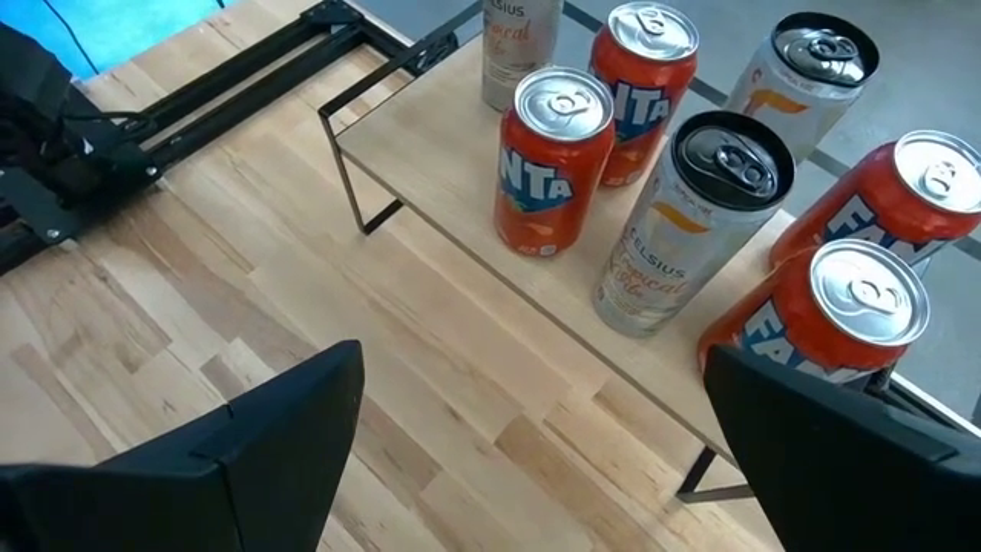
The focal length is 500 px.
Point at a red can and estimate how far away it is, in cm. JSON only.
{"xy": [646, 45], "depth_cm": 29.3}
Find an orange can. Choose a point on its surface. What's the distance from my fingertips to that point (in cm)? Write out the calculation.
Where the fingertips would meet: pixel (548, 360), depth ≈ 10.9 cm
Orange can: pixel (557, 123), depth ≈ 26.4 cm
Forward = object depth - fingertip depth = 26.4 - 10.9 = 15.5 cm
Right of the fingertips ≈ 2.0 cm
Down from the fingertips ≈ -10.0 cm
Total distance = sqrt(forward^2 + right^2 + down^2) = sqrt(15.5^2 + 2.0^2 + (-10.0)^2) = 18.6 cm
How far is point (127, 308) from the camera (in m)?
0.482
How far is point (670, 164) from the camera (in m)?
0.217
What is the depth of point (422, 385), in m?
0.465
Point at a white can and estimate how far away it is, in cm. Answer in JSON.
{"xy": [526, 23], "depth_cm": 34.1}
